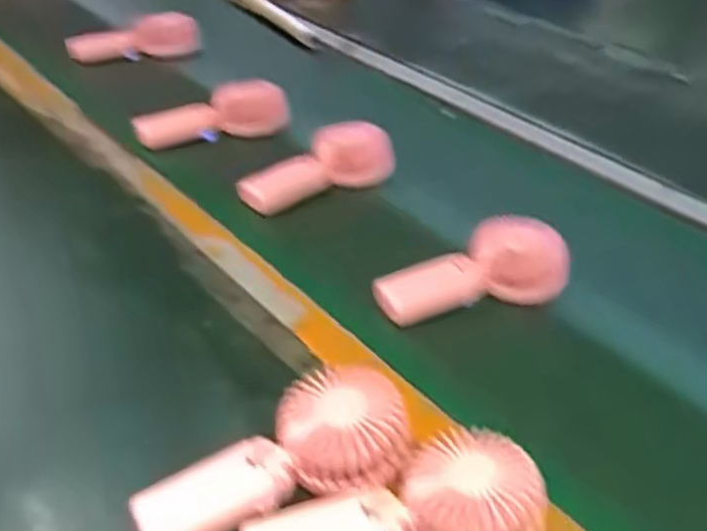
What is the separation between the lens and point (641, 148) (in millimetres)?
1021

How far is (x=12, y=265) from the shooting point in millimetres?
720

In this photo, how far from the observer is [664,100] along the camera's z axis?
1004mm

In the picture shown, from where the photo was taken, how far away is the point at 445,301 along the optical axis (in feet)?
2.141

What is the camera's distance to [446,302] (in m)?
0.652

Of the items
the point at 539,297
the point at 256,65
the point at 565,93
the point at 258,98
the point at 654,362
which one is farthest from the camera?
the point at 256,65

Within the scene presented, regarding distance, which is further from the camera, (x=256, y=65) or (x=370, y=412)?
(x=256, y=65)

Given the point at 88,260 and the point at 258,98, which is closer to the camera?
the point at 88,260

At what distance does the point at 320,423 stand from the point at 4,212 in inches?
18.45

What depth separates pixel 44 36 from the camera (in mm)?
1267

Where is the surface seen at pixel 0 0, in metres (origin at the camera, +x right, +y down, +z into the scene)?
(-0.615, -0.463, 1.320)

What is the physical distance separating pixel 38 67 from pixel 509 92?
0.709 metres

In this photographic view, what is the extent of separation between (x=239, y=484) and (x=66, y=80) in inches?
33.49

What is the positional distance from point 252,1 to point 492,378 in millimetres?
959

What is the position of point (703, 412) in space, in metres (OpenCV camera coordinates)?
(0.261, 0.110, 0.538)

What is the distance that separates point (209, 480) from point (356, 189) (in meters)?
0.444

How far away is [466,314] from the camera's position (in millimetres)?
655

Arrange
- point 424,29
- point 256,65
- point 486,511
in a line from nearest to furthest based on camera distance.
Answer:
point 486,511 → point 256,65 → point 424,29

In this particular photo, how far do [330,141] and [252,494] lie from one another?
46.2 cm

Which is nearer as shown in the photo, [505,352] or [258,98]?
[505,352]

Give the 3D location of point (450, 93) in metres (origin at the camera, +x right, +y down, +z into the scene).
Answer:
(0.140, -0.248, 1.047)

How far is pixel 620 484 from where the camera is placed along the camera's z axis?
52.5 centimetres

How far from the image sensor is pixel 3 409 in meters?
0.593
